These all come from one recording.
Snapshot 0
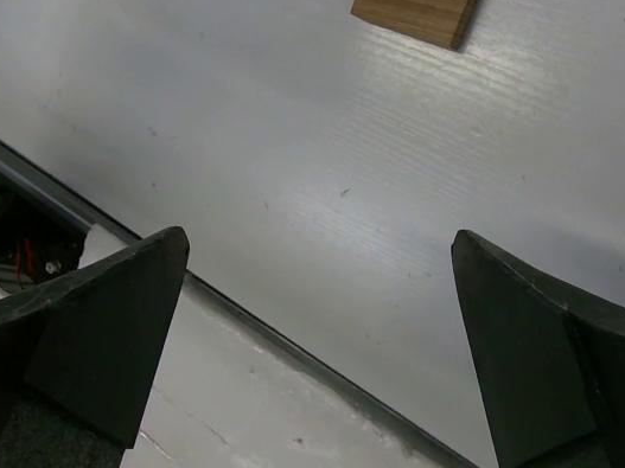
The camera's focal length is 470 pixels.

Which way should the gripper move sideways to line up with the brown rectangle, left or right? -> right
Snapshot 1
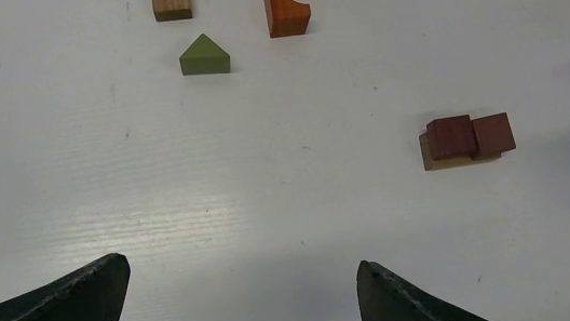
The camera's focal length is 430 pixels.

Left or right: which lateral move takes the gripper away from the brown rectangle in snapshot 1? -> right
